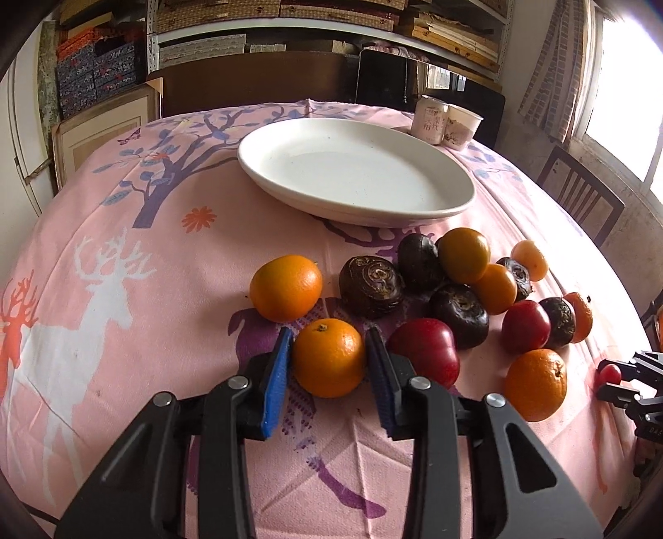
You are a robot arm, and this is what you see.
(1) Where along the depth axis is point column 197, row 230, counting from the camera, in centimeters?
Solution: 18.9 centimeters.
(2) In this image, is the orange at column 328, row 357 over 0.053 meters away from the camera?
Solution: Yes.
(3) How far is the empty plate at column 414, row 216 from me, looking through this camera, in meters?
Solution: 0.167 meters.
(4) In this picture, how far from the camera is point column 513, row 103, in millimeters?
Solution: 978 millimeters.
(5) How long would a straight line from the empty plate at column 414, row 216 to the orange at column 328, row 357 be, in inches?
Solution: 4.5 inches.
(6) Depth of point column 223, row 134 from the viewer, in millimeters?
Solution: 347 millimeters.
